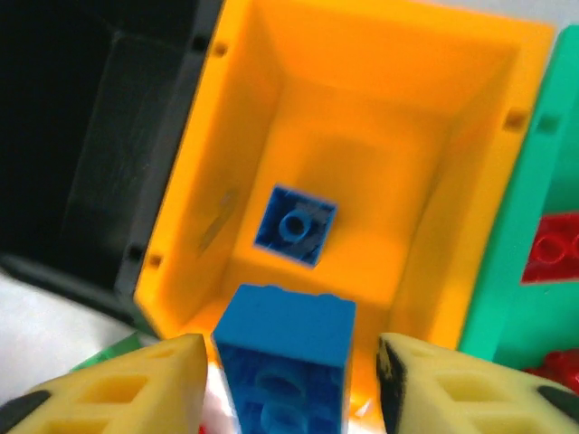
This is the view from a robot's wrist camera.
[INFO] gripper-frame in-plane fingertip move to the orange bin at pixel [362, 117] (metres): right by 0.042 and up by 0.034
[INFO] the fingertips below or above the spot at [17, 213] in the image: below
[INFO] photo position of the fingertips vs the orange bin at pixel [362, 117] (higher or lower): lower
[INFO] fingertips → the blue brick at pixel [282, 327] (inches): 0.5
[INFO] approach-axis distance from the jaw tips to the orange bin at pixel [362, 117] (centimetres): 13.9
